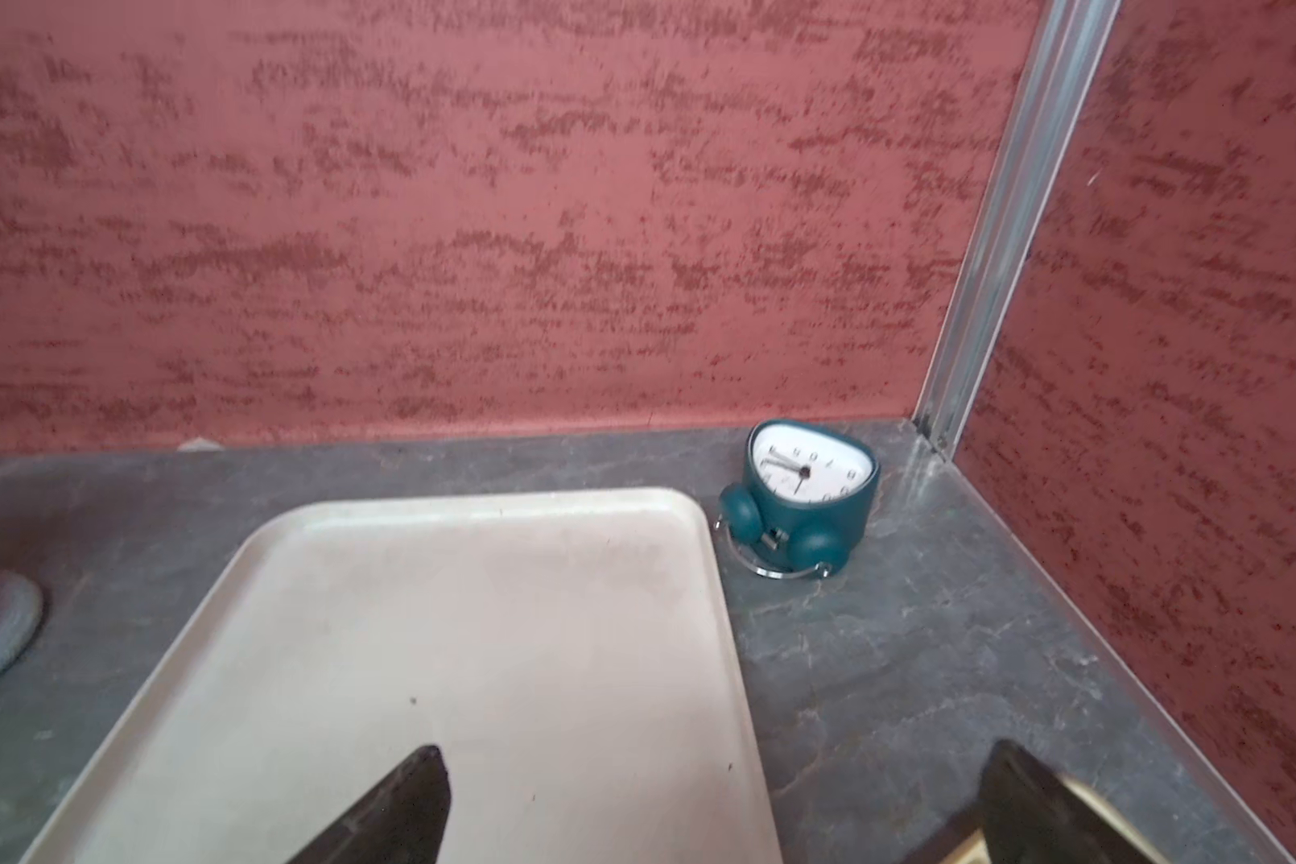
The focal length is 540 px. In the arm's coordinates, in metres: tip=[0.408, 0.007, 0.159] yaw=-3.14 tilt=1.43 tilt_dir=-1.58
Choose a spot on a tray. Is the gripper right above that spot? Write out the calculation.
Tray: pixel (509, 629)
Where the gripper would land: below the image
Offset right in the image ≈ -0.098 m
Offset up in the image ≈ 0.147 m
Image right, in the arm's axes = (cos(yaw), sin(yaw)) = (cos(-3.14), sin(-3.14)) = (-1.000, -0.002)
Image up, in the arm's axes = (-sin(yaw), cos(yaw)) = (0.002, -1.000)
Move = offset right * image right + offset up * image up = -0.098 * (-1.000, -0.002) + 0.147 * (0.002, -1.000) = (0.098, -0.147) m
Goal = tip + move = (0.408, 0.007) + (0.098, -0.147) = (0.506, -0.140) m
Distance to move = sqrt(0.098^2 + (-0.147)^2) = 0.177 m
Lined up (within 0.02 m)? 0.177 >= 0.02, so no
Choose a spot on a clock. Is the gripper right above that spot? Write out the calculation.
Clock: pixel (798, 505)
Where the gripper would land: below the image
Offset right in the image ≈ 0.060 m
Offset up in the image ≈ 0.196 m
Image right, in the arm's axes = (cos(yaw), sin(yaw)) = (cos(-3.14), sin(-3.14)) = (-1.000, -0.002)
Image up, in the arm's axes = (-sin(yaw), cos(yaw)) = (0.002, -1.000)
Move = offset right * image right + offset up * image up = 0.060 * (-1.000, -0.002) + 0.196 * (0.002, -1.000) = (-0.060, -0.196) m
Goal = tip + move = (0.408, 0.007) + (-0.060, -0.196) = (0.348, -0.189) m
Distance to move = sqrt((-0.060)^2 + (-0.196)^2) = 0.205 m
Lined up (within 0.02 m)? 0.205 >= 0.02, so no
